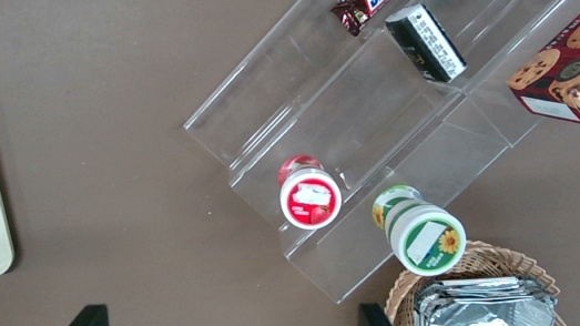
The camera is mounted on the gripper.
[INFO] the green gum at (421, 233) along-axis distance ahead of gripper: 17.5 cm.
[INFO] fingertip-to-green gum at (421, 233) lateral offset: Right: 13.3 cm.
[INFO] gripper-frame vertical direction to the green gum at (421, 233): Down.
